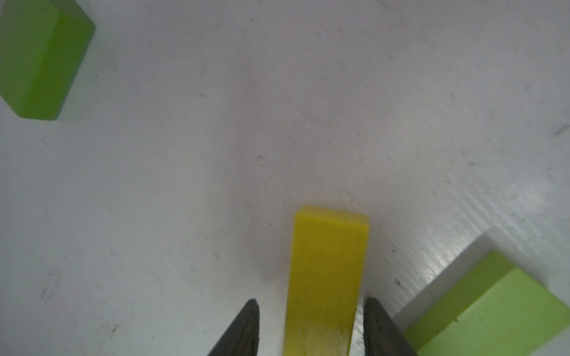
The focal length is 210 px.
The range from the camera to the spot at (193,175) is 0.104 m.
The spot at (102,130) sits 0.116 m from the camera.
The straight-line distance between the spot at (462,280) and the spot at (499,188) is 0.034 m.
The range from the camera to the spot at (184,84) is 0.099 m.
The segment joining the spot at (102,130) and the spot at (193,175) has a length of 0.058 m.
Measured point to point, the spot at (55,185) and the spot at (184,84) are 0.107 m apart.
